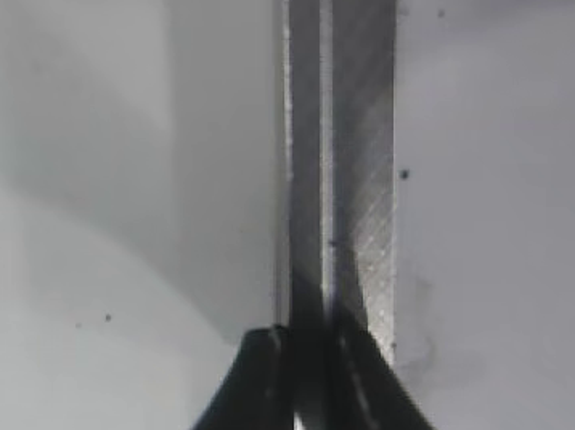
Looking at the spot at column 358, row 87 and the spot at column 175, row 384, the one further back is the spot at column 175, row 384.
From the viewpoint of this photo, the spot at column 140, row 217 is 12.9 centimeters away.
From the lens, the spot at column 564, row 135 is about 12.9 centimeters away.
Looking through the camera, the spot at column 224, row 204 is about 12.4 centimeters away.
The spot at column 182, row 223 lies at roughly 12.8 centimeters from the camera.
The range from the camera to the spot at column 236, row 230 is 12.6 centimeters.
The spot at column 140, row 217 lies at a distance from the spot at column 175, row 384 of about 3.1 centimeters.
